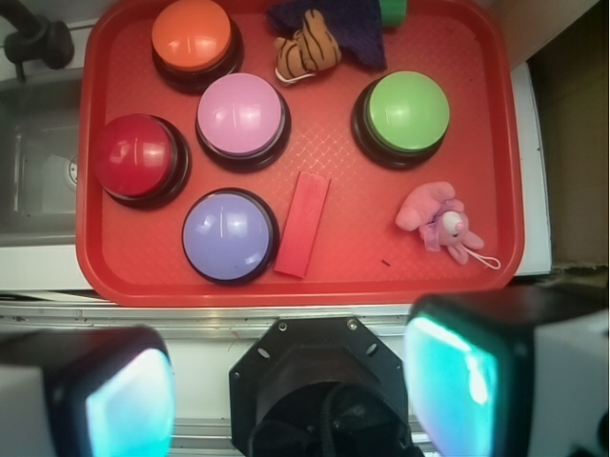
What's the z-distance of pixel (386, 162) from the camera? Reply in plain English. Pixel (386, 162) has a depth from the camera of 28.2 centimetres.
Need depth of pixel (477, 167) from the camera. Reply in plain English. Measured from the camera, pixel (477, 167) is 29.4 centimetres away.
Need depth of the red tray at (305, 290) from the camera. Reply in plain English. The range from the camera to the red tray at (305, 290) is 28.4 centimetres.
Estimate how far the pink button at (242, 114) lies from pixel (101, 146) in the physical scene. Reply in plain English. Between pixel (101, 146) and the pink button at (242, 114), the distance is 12.8 centimetres.
